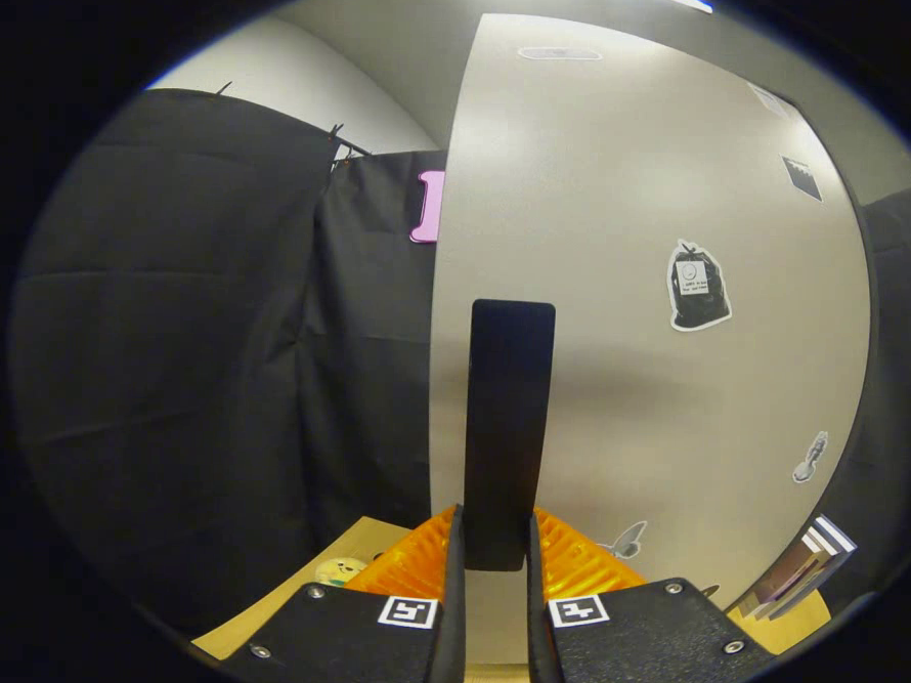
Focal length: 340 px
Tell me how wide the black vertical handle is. About 1.2 inches
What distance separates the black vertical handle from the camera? About 4.9 inches
